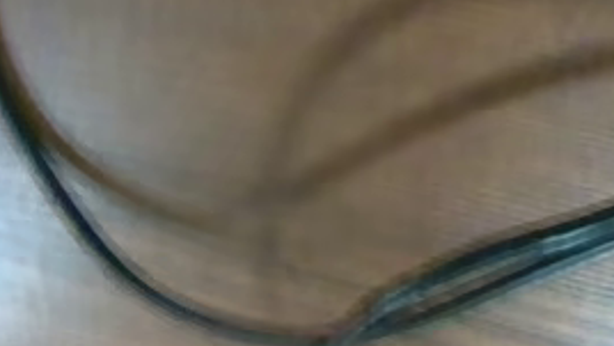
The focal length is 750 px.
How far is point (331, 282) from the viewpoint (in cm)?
22.1

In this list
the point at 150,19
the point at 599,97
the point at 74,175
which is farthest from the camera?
the point at 74,175

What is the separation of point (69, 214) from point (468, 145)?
0.122 meters

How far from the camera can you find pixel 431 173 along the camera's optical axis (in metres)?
0.199

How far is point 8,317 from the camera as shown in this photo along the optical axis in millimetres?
259

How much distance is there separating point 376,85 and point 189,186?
64 mm

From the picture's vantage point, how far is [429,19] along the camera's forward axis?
0.184 m

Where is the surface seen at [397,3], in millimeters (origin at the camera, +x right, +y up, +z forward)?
(23, 43, 185)

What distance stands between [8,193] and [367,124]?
0.374 ft

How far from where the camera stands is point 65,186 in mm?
233

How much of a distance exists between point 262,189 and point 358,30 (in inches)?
2.13

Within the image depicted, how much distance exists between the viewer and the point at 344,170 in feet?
0.676

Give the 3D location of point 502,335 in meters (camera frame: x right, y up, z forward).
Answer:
(0.057, -0.047, 0.212)

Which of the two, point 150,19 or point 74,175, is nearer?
point 150,19

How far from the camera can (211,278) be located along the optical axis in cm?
23.2

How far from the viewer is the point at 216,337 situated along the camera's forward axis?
239 millimetres

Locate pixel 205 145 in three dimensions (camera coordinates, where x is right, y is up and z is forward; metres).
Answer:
(-0.027, 0.008, 0.215)

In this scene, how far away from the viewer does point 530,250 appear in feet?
0.654

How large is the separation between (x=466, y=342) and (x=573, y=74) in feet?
0.281

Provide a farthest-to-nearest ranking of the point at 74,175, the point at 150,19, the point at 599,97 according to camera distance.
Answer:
the point at 74,175, the point at 150,19, the point at 599,97

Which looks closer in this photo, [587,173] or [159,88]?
[587,173]
